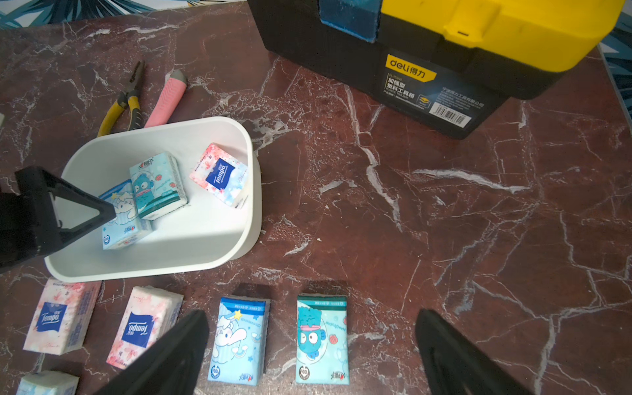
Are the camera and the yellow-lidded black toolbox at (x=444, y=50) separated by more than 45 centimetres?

nope

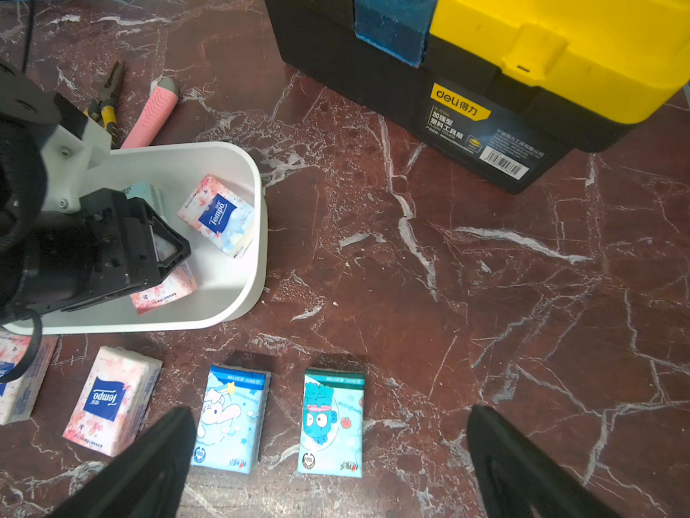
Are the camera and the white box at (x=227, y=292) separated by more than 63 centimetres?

nope

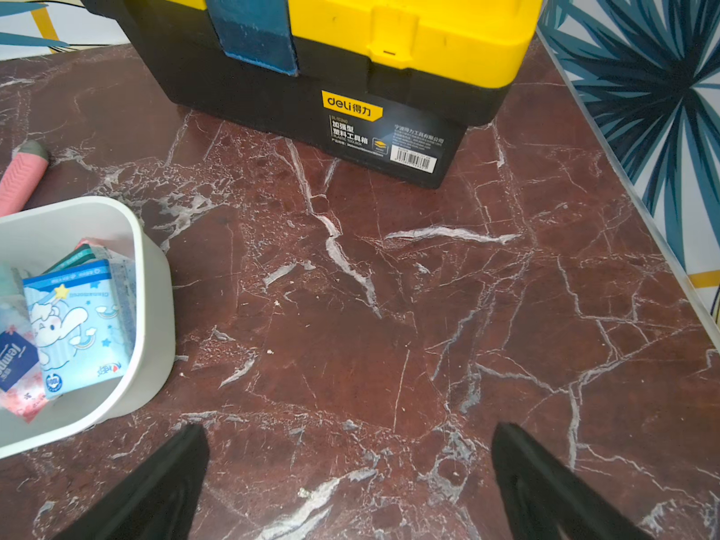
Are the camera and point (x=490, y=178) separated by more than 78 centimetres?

nope

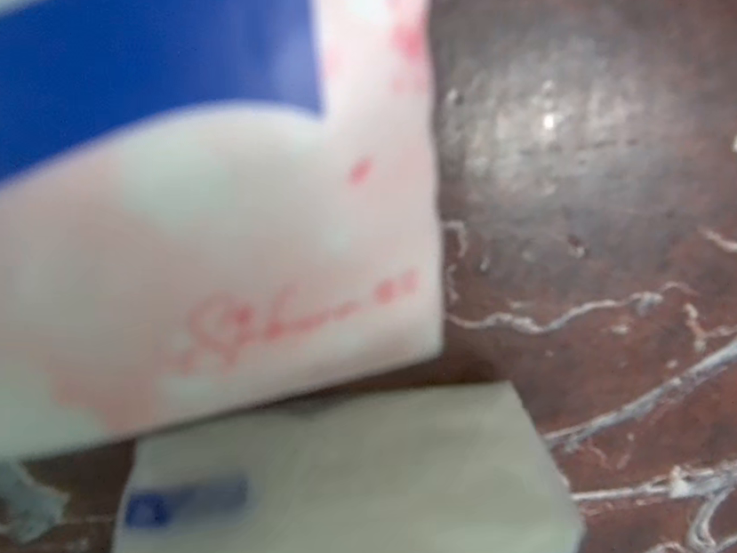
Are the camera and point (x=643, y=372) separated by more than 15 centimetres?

nope

